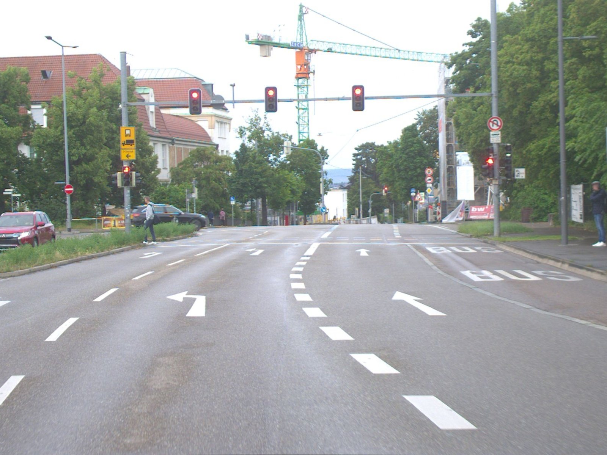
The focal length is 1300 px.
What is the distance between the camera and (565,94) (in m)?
49.5

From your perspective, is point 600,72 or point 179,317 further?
point 600,72

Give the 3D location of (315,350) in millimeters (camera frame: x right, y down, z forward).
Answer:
(122, 1284, 13606)

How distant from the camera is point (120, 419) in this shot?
923 centimetres

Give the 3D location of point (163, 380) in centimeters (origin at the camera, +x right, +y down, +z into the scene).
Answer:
(-121, 130, 1118)

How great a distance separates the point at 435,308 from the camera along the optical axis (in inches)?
744

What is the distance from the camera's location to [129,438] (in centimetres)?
847

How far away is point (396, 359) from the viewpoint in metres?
12.9

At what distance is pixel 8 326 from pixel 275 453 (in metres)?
8.94

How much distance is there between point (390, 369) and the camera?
11.9 m

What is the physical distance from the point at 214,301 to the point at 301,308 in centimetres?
182

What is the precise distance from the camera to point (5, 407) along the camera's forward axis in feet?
31.8

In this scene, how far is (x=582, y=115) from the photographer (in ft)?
161

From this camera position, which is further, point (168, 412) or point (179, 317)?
point (179, 317)

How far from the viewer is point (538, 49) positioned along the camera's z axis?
5441 cm

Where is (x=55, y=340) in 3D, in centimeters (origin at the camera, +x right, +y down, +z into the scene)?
(-275, 125, 1437)

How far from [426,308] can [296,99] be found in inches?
1374

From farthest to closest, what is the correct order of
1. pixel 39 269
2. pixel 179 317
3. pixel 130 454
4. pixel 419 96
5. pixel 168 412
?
pixel 419 96 → pixel 39 269 → pixel 179 317 → pixel 168 412 → pixel 130 454

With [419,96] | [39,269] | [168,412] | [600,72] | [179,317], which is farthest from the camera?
[419,96]

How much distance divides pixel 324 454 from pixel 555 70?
5071 centimetres

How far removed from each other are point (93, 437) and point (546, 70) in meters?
47.2

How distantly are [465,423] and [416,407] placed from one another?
833 mm
